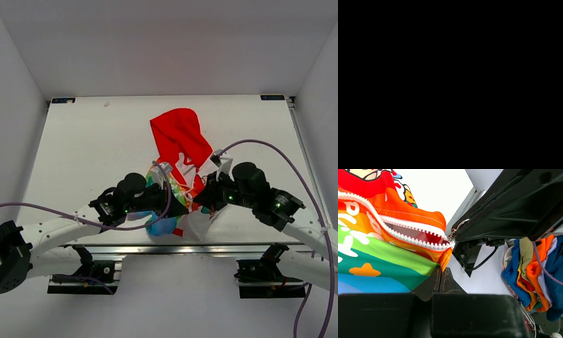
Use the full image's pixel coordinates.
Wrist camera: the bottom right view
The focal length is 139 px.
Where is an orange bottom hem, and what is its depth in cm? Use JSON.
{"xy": [445, 257], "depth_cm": 13.1}
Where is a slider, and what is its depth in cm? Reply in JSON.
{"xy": [452, 234], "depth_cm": 13.4}
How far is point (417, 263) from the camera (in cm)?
14.5
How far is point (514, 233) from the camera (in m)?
0.147
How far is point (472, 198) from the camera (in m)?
0.550
